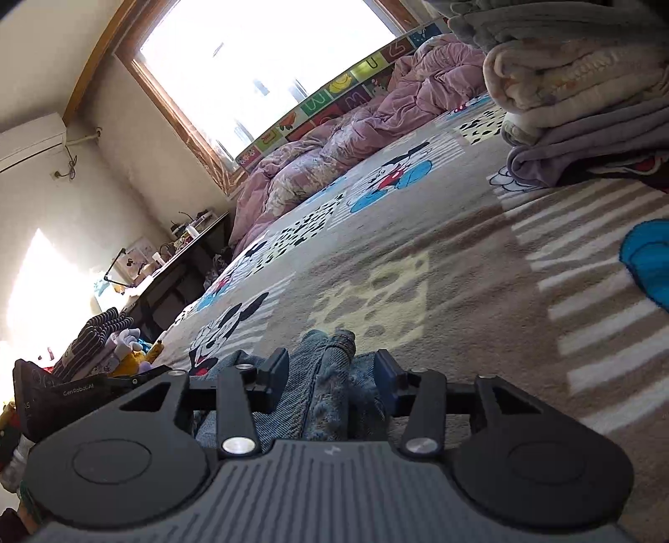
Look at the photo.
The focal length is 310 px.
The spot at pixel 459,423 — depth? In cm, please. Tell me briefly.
Somewhere near 12.1 centimetres.

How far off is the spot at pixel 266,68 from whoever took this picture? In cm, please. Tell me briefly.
Somewhere near 145.4 centimetres.

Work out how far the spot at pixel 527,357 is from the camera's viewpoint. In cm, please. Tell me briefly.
12.6 centimetres.

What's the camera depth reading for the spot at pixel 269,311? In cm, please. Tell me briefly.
Approximately 41.5 centimetres.

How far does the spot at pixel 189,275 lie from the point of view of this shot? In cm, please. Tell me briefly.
Looks like 224.0 centimetres.

